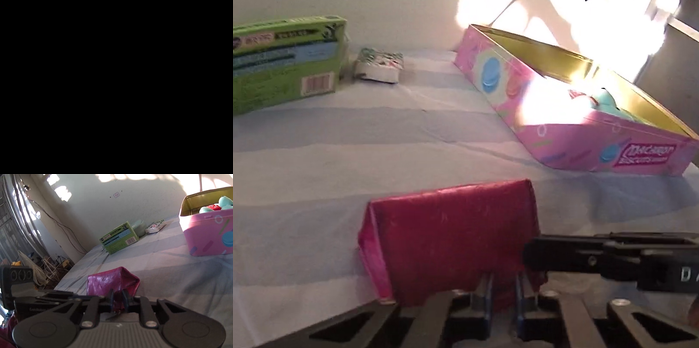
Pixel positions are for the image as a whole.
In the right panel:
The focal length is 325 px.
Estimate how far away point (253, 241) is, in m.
0.143
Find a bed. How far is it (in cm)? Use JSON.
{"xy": [294, 185], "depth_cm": 18.4}
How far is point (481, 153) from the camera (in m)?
0.296
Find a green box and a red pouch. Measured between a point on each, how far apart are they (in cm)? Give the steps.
Green box: at (280, 64), depth ~ 21.6 cm
Red pouch: at (450, 239), depth ~ 15.1 cm
Gap in the image plane ~ 22.1 cm
Depth gap = 21.6 - 15.1 = 6.5 cm
Total distance = sqrt(gap in the image plane**2 + depth gap**2) = sqrt(22.1**2 + 6.5**2) = 23.0 cm
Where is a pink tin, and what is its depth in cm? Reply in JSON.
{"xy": [597, 146], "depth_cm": 32.5}
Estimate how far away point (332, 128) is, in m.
0.243
